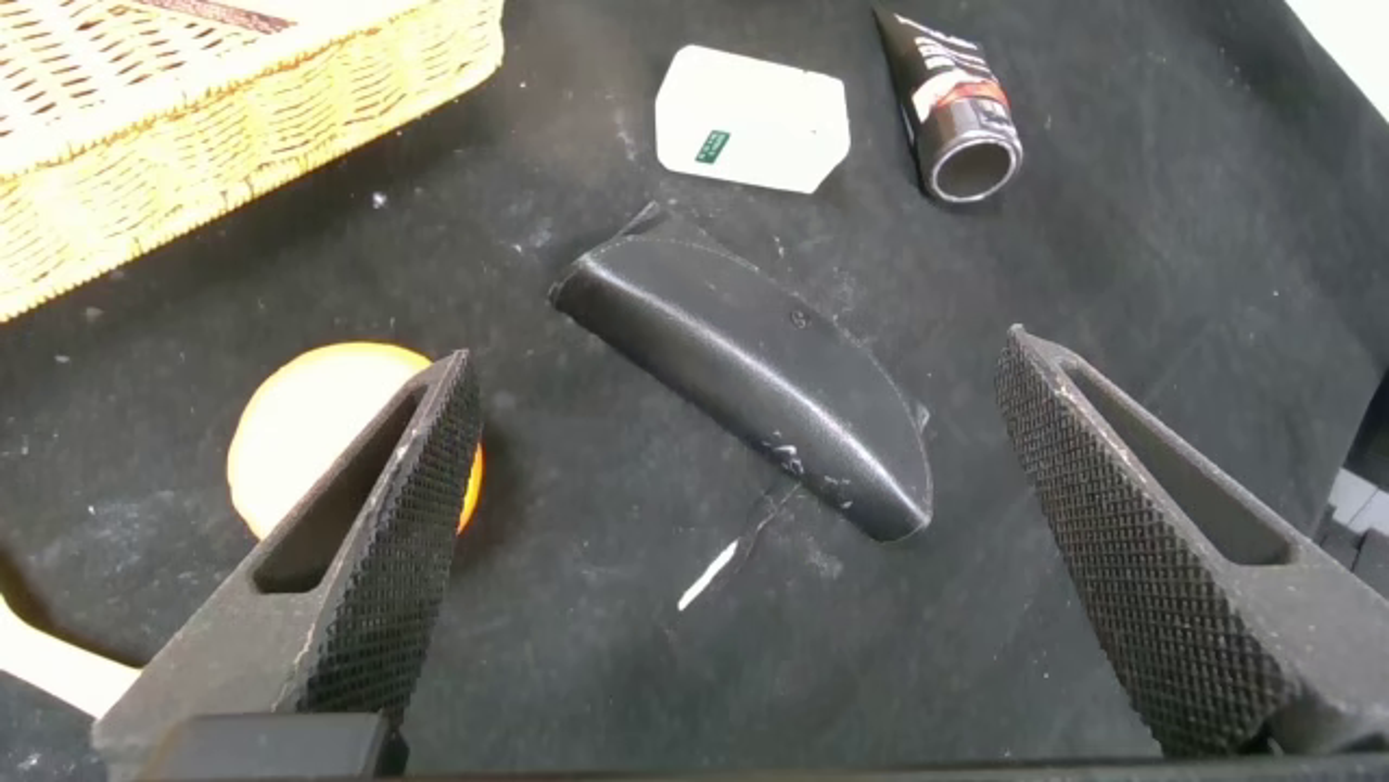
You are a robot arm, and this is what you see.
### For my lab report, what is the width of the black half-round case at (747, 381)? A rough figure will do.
Somewhere near 6 cm.

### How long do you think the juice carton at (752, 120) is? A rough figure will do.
I make the juice carton at (752, 120) about 9 cm.

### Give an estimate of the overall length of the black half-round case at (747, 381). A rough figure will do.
I make the black half-round case at (747, 381) about 16 cm.

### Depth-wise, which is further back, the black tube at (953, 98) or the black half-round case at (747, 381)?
The black tube, by depth.

